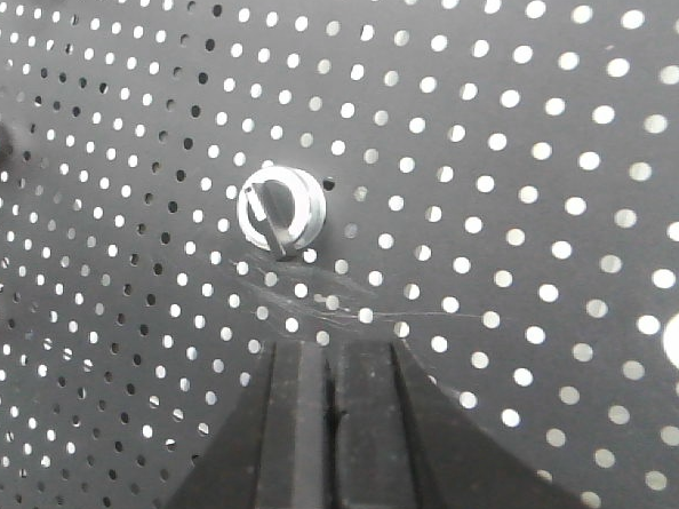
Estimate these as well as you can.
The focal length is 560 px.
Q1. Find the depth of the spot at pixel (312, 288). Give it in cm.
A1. ~24.9 centimeters

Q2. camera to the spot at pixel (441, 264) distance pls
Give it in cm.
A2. ~22.3 centimeters

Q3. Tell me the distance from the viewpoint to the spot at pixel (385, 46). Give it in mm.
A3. ~229 millimeters

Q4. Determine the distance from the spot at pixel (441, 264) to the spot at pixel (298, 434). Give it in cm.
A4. ~14.8 centimeters

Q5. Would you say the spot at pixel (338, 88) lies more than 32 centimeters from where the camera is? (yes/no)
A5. No

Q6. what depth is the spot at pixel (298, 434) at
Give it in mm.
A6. ~84 millimeters

